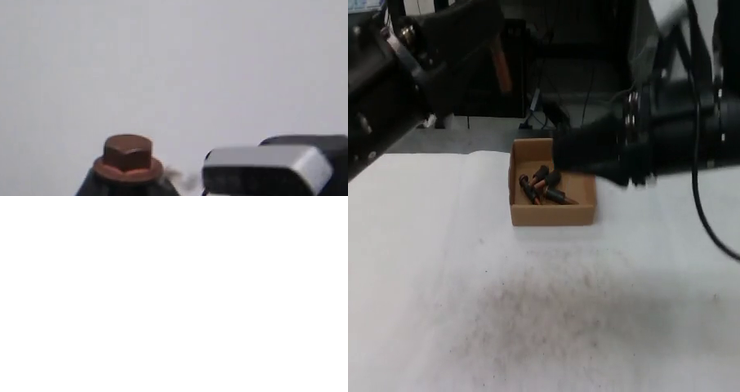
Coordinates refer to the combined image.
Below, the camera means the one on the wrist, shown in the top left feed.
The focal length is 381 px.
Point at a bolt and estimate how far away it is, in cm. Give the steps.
Pixel: (127, 155)
Edges: (103, 153), (151, 153)
Size in the image = 151 - 103 = 48 px
True size ≈ 1.4 cm
Distance from the camera = focal length · true size / size in the image = 381 · 1.4 / 48 = 11.1 cm
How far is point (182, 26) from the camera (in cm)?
65.3
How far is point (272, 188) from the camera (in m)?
0.23
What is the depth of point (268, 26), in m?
0.58
